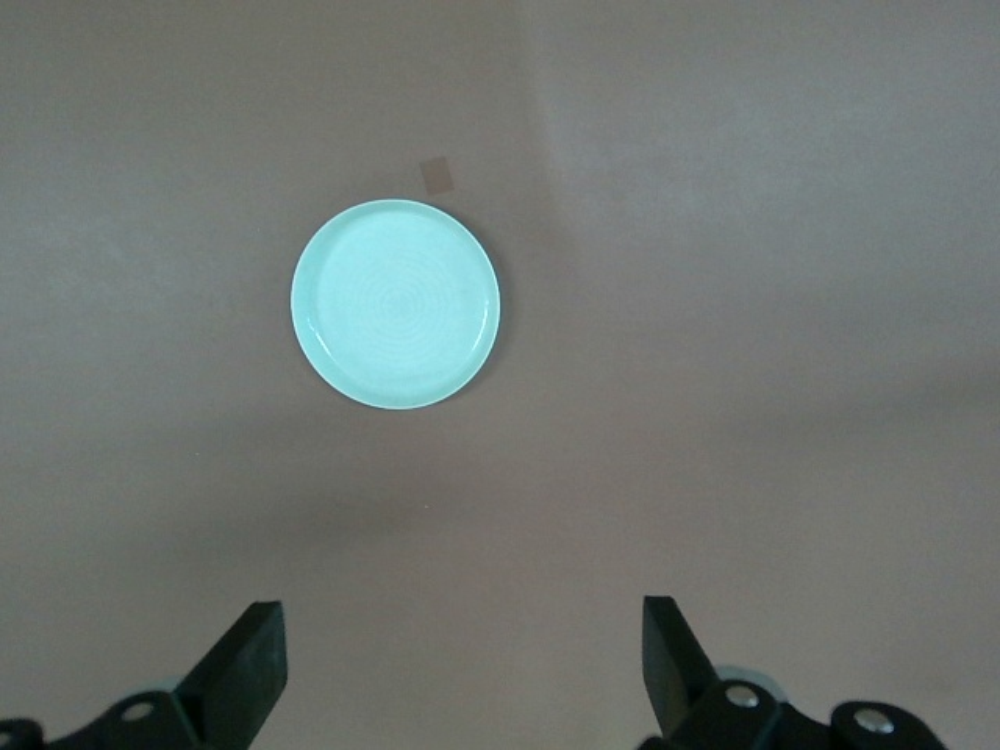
Prompt: Planning a pinch grasp on the plate: how wide is it? Report lengths in centimetres.
Response: 18.6cm.

